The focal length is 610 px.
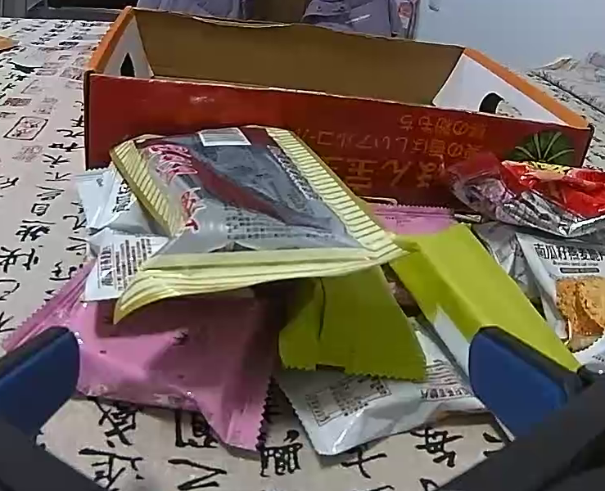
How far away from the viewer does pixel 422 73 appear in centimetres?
57.0

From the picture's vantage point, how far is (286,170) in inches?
10.00

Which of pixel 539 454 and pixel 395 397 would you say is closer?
pixel 539 454

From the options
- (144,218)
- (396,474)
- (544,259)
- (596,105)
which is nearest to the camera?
(396,474)

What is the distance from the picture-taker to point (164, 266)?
0.185 meters

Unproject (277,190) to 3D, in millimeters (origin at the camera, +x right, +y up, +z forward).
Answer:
(-9, 21, 231)

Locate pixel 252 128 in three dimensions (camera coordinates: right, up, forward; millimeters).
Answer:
(-26, 60, 310)

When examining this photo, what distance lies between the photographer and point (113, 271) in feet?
0.716

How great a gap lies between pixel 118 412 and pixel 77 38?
0.575 metres

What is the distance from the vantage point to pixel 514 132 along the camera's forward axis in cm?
36.7

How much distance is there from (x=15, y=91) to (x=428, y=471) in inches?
17.53

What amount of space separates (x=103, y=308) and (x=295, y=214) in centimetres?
8.0

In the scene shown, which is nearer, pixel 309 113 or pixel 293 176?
pixel 293 176

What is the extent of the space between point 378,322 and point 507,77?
0.349 m

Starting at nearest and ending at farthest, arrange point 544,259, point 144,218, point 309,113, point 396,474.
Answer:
point 396,474, point 144,218, point 544,259, point 309,113

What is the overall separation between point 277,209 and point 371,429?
3.31 inches

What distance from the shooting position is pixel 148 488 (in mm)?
181

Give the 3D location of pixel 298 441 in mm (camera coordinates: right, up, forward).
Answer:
(-1, -70, 210)

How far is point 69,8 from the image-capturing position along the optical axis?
13.998 feet

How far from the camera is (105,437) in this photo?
7.61 inches

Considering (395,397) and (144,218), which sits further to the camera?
(144,218)

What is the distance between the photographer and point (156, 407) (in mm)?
211

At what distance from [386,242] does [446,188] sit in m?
0.195
